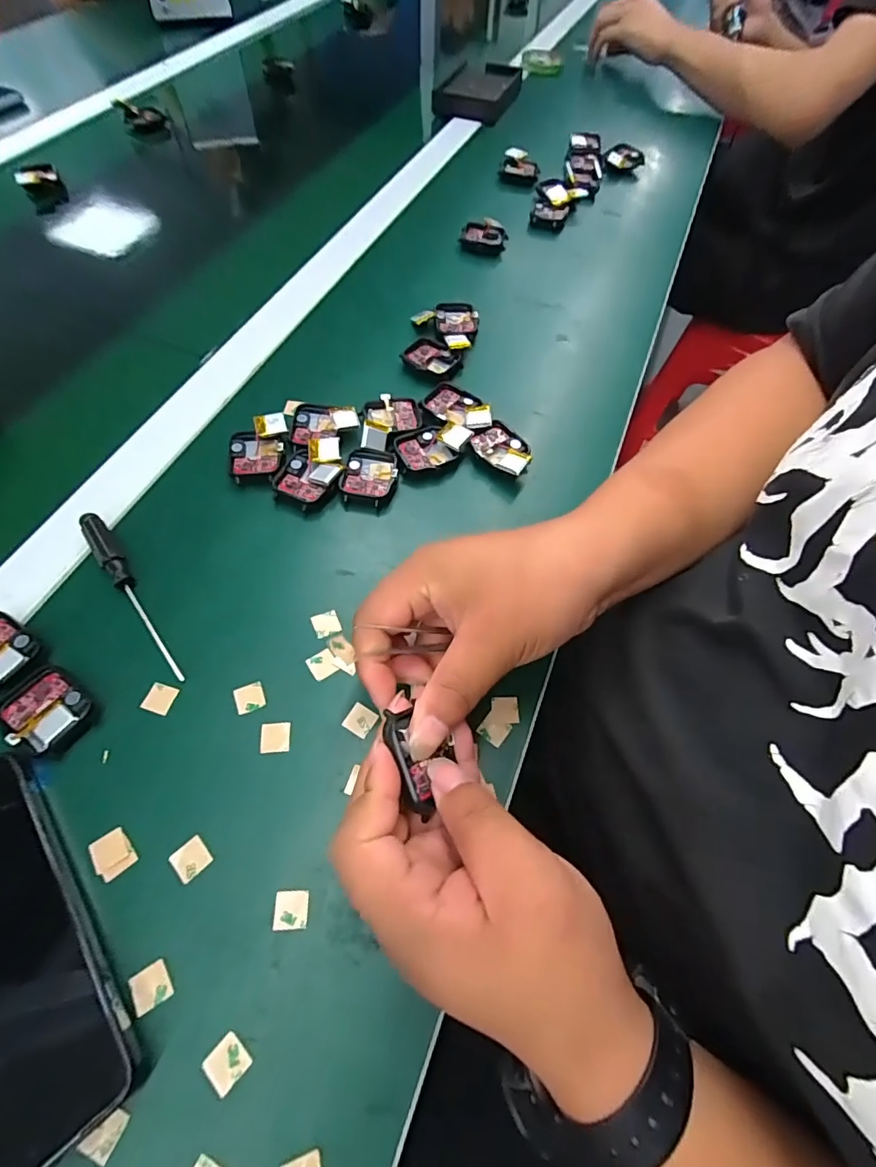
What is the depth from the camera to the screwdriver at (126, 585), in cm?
30.4
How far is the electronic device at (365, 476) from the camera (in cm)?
36.0
